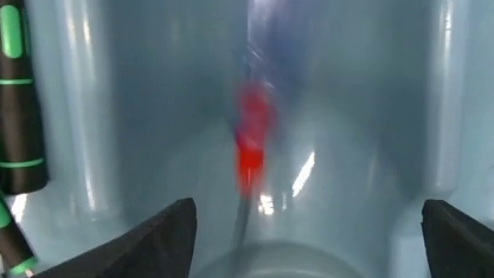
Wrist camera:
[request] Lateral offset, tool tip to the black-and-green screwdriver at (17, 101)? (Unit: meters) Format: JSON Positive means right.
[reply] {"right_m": -0.119}
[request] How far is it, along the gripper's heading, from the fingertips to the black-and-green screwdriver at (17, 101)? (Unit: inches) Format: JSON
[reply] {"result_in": 2.2}
